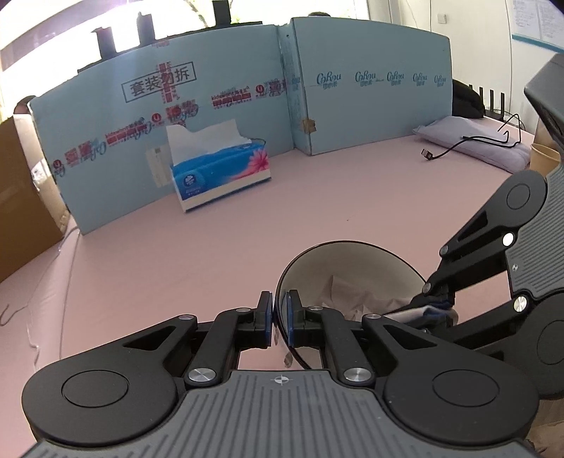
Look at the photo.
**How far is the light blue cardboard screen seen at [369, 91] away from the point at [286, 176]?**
about 26.6cm

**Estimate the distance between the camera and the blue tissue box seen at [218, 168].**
about 38.5cm

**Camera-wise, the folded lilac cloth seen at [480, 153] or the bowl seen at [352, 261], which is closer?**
the bowl

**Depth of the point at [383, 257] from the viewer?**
about 19.0cm

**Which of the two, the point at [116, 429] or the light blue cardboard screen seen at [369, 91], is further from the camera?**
the light blue cardboard screen seen at [369, 91]

